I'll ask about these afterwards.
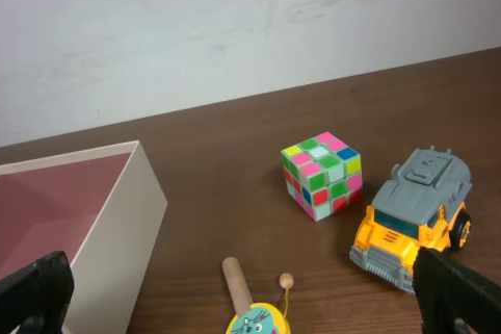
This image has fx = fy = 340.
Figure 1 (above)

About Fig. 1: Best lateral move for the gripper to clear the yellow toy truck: left.
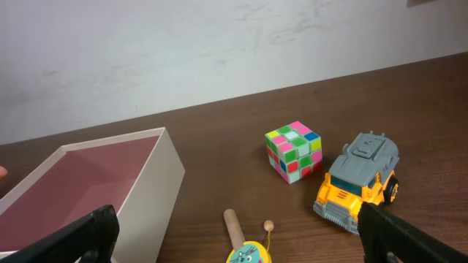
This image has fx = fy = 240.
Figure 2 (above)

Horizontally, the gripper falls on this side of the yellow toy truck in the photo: left
